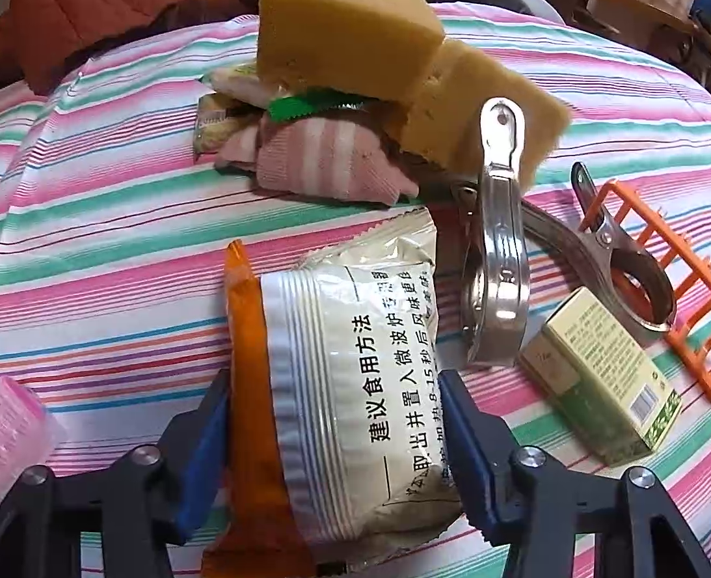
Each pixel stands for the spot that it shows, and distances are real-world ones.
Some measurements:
The spot at pixel (x=321, y=382) and the spot at pixel (x=22, y=368) are 16.3 centimetres apart.
The spot at pixel (x=141, y=554) and the spot at pixel (x=497, y=494) sit about 6.8 centimetres from each other.
Looking through the camera, the spot at pixel (x=365, y=569) is about 11.8 centimetres away.
From where the picture was taken, the spot at pixel (x=22, y=368) is about 14.4 centimetres away.
In the real scene, the spot at pixel (x=365, y=569) and the spot at pixel (x=6, y=183) are separated by 33.0 centimetres, point to point.
In this image, the depth of the spot at pixel (x=6, y=183) is roughly 20.6 centimetres.
The z-distance from the camera to the spot at pixel (x=497, y=494) is 7.1 centimetres.
Looking at the spot at pixel (x=88, y=48) and the spot at pixel (x=141, y=554), the camera sits closer to the spot at pixel (x=141, y=554).
